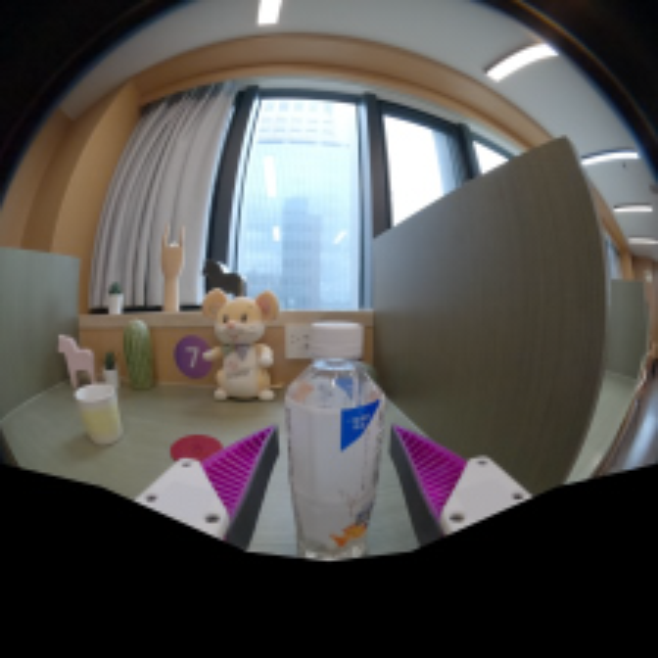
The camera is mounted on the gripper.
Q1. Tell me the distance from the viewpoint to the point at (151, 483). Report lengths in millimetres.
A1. 224mm

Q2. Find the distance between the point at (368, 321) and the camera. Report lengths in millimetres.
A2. 695mm

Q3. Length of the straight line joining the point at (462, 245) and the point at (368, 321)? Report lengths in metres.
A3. 0.412m

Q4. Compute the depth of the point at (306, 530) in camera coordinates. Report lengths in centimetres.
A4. 14.6cm

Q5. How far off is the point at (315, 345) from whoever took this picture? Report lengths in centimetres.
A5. 14.9cm

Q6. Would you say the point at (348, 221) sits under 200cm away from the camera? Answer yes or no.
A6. yes

